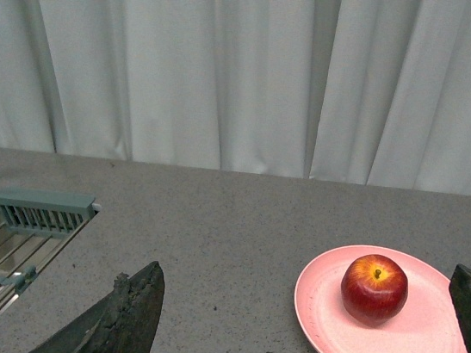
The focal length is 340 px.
In the robot's view, is the apple wider than 5 cm?
Answer:
Yes.
Considering only the image's vertical axis, to reach the apple, which way does the grey-green slotted fixture need to move?
Answer:
Down.
Against the grey-green slotted fixture, is the apple positioned right or left in this shot?
Answer:
Right.
Does moving the apple to where the grey-green slotted fixture is mean moving it farther from the camera or closer to the camera?
Answer:
Farther.
